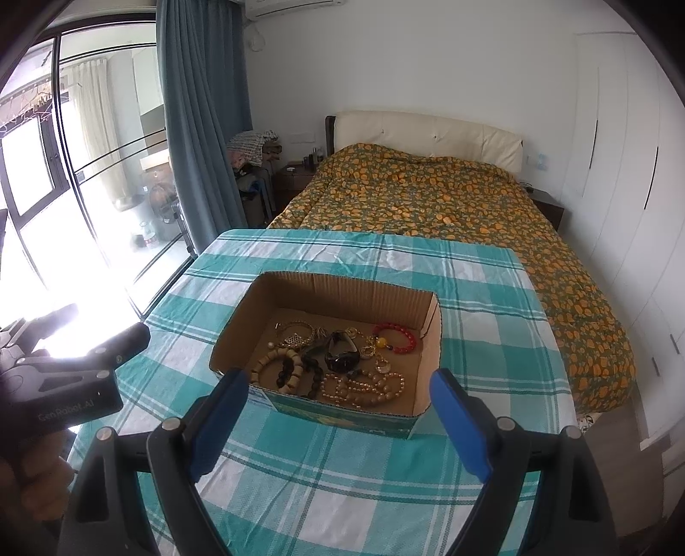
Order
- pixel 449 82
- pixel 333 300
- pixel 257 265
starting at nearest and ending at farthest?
pixel 333 300 → pixel 257 265 → pixel 449 82

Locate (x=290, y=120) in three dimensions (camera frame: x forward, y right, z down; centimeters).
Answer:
(205.5, -43.8, -165.0)

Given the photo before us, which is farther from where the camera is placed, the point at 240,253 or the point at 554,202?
the point at 554,202

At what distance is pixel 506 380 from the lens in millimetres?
346

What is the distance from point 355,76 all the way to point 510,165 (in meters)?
1.52

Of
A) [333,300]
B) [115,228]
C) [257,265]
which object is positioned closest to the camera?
[333,300]

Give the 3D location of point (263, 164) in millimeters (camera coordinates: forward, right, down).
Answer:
(2073, -655, -1176)

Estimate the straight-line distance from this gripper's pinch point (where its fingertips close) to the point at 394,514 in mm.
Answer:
258

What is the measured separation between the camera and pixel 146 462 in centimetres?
5.9

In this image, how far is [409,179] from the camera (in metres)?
1.72

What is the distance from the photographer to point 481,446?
0.07 metres

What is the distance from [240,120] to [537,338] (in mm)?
2757

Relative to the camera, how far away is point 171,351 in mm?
430

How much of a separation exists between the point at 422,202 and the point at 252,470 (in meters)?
1.62

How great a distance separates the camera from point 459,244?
2.089 ft

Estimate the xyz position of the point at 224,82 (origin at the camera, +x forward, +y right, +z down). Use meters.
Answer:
(1.573, -0.985, -1.872)

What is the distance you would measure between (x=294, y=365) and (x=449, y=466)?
0.26 metres

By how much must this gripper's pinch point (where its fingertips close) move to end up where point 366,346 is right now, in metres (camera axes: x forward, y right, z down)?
(0.292, 0.046, 0.045)

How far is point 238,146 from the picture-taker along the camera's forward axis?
1958mm

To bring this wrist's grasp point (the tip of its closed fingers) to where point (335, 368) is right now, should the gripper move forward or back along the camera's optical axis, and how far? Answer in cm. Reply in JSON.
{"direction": "forward", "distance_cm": 24.6}

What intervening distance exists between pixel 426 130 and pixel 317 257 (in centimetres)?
183.1

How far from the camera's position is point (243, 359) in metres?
0.40

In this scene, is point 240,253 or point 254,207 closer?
point 240,253

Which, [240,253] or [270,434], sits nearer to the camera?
[270,434]

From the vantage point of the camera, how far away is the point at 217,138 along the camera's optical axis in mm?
1484

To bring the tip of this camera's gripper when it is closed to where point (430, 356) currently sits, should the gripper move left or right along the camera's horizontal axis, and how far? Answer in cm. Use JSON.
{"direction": "right", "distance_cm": 12.9}

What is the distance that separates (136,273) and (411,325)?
1923mm
